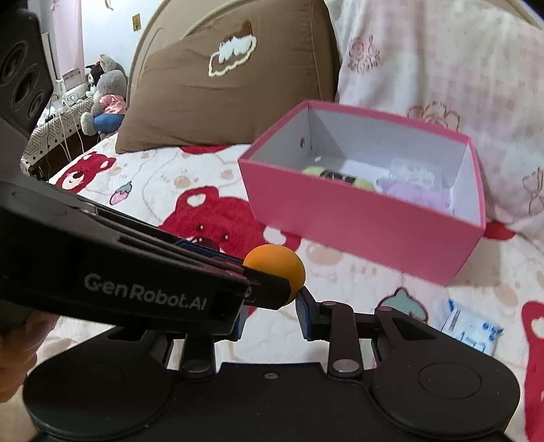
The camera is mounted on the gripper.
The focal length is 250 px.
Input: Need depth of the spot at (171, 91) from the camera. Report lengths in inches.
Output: 21.2 in.
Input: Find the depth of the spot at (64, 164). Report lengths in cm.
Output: 94.2 cm.
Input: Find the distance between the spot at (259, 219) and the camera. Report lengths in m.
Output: 0.366 m.
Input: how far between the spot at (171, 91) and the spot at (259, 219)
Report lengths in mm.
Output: 453 mm.
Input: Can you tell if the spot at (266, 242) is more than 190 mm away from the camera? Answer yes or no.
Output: Yes.
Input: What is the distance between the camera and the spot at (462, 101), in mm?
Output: 270 mm.
